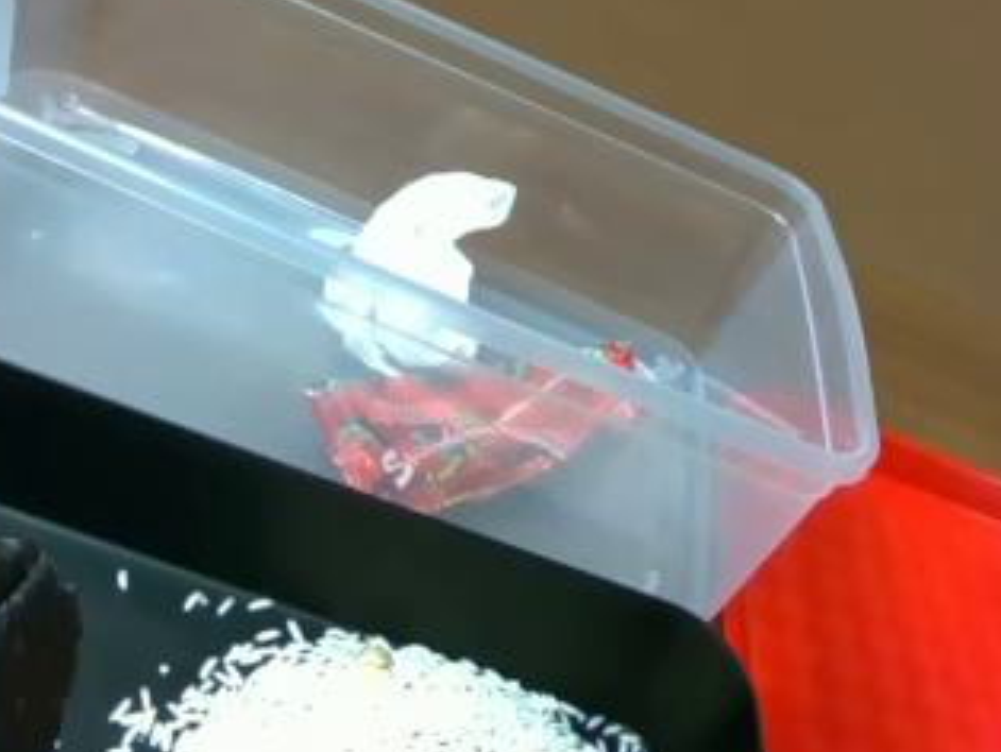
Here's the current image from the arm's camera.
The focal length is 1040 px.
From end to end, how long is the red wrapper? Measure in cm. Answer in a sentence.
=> Lengthwise, the red wrapper comes in at around 7.4cm.
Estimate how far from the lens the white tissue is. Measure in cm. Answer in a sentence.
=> The range from the camera to the white tissue is 38.0cm.
